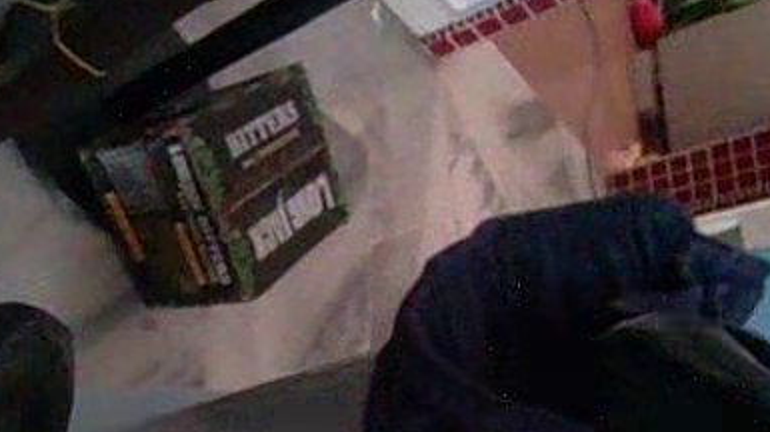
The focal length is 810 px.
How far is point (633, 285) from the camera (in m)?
0.23
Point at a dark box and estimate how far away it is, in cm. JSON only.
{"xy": [219, 189], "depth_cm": 82.2}
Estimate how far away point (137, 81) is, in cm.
90.2
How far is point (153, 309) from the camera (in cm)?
94.4
